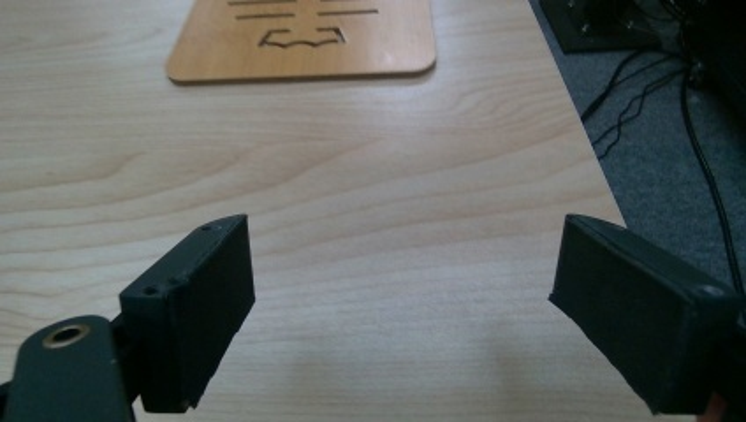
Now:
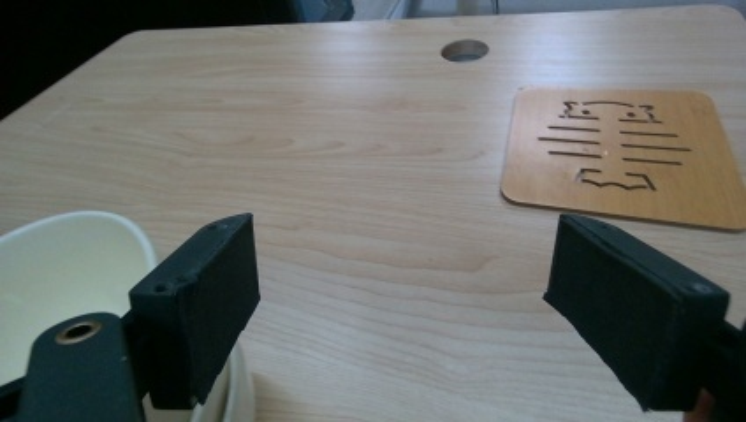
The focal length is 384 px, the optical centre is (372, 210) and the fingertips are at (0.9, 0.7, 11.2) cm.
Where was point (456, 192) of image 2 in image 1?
[111, 82]
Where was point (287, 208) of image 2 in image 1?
out of view
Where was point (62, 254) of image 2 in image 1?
out of view
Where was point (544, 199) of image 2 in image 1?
[216, 72]
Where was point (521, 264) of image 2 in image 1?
[172, 156]
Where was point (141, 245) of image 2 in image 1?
out of view
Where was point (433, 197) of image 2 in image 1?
[78, 94]
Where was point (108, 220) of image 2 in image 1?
out of view
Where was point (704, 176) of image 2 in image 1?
[397, 22]
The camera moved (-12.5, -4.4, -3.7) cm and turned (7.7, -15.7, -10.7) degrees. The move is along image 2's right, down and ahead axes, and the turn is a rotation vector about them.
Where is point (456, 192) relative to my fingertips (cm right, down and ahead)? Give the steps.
In image 1: (111, 82)
Lens distortion: small
Without the rotation = (111, 82) rotated by (-7.7, 15.7, 10.7) degrees = (268, 119)
Parallax in x = 268 - 456 = -188 px
Pixels from centre = 268 - 372 = -104 px
Depth = (focal length * move right - pixels from centre * move ahead) / parallax = (384 * (-12.5) - (-104) * (-3.7)) / (-188) = (-4800 - 384.8) / (-188) = -5184.8 / (-188) = 27.6 cm
Right of the camera = (x - centre x) * depth / focal length = (456 - 372) * 27.6 / 384 = 6.0 cm
Down from the camera = (y - centre y) * depth / focal length = (192 - 210) * 27.6 / 384 = -1.3 cm
From the fingertips = (right, down, depth) - fingertips = (6.0, -1.3, 27.6) - (0.9, 0.7, 11.2) = (5.1, -2.0, 16.4) cm
Would the fingertips close on that exact spot? no
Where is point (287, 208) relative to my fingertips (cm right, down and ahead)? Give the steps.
In image 1: out of view, so can't triangulate
Estimated depth: about 29.0 cm
Right of the camera = (x - centre x) * depth / focal length = (287 - 372) * 29.0 / 384 = -6.4 cm
Down from the camera = (y - centre y) * depth / focal length = (208 - 210) * 29.0 / 384 = -0.2 cm
From the fingertips = (right, down, depth) - fingertips = (-6.4, -0.2, 29.0) - (0.9, 0.7, 11.2) = (-7.3, -0.9, 17.8) cm
Would the fingertips close on that exact spot? no
